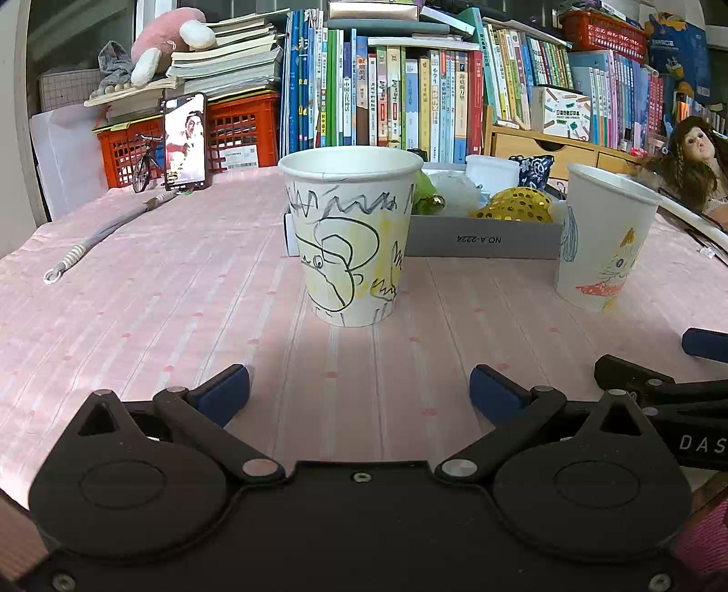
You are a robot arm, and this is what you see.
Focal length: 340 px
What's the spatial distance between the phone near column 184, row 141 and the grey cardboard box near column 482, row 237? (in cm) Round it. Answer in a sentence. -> The distance from the phone near column 184, row 141 to the grey cardboard box near column 482, row 237 is 46 cm.
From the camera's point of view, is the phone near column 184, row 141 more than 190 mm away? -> Yes.
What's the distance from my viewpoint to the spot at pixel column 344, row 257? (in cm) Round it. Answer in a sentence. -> Relative to the camera, the spot at pixel column 344, row 257 sits at a depth of 16 cm.
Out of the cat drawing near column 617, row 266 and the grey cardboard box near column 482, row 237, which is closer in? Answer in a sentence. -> When the cat drawing near column 617, row 266 and the grey cardboard box near column 482, row 237 are compared by distance to the camera, the closer is the cat drawing.
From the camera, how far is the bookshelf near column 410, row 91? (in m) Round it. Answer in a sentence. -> The bookshelf near column 410, row 91 appears at a camera distance of 0.54 m.
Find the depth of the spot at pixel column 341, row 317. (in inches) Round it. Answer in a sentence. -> In this image, the depth of the spot at pixel column 341, row 317 is roughly 7 in.
